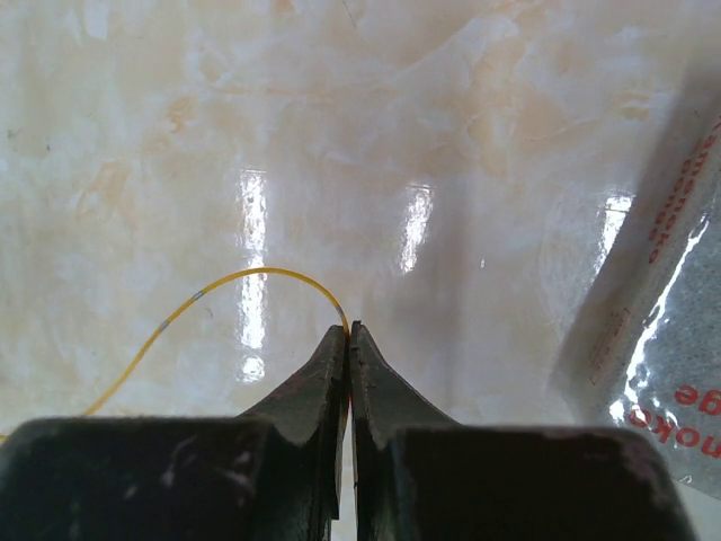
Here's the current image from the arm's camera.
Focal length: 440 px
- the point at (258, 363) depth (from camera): 190 millimeters
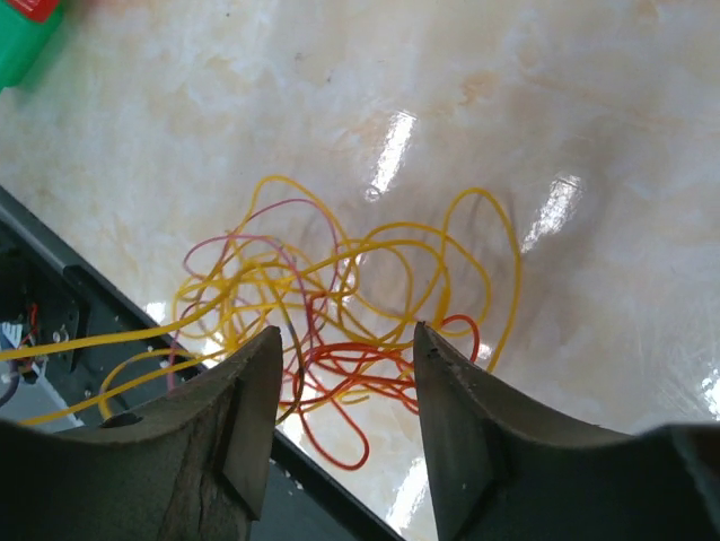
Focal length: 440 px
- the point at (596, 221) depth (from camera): 162 millimeters
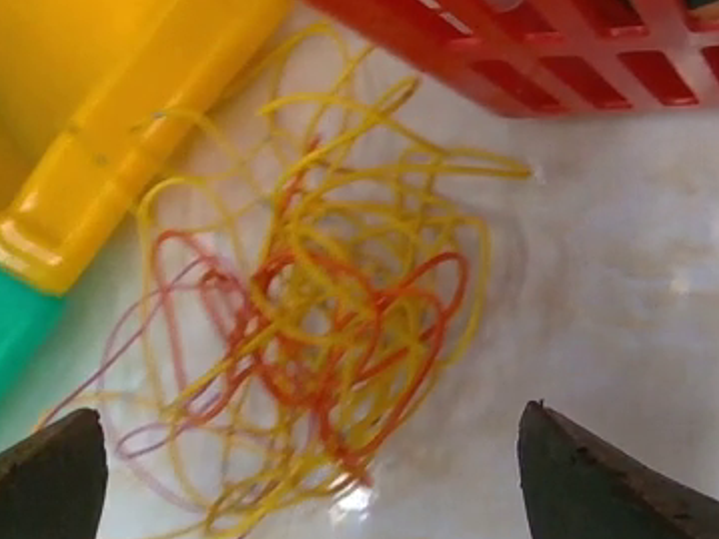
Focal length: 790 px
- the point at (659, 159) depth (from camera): 198 millimeters
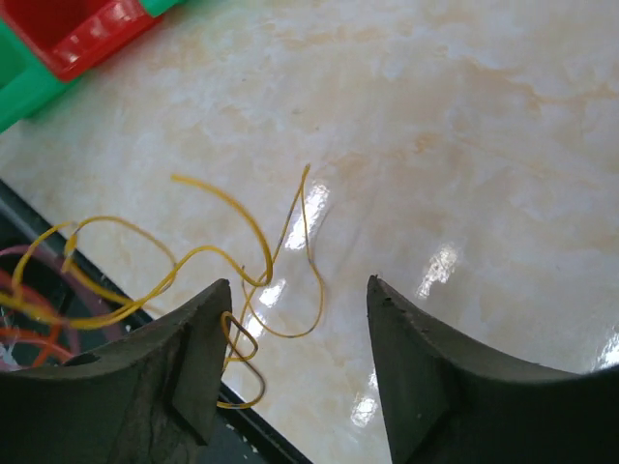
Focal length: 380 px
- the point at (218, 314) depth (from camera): 122 millimeters
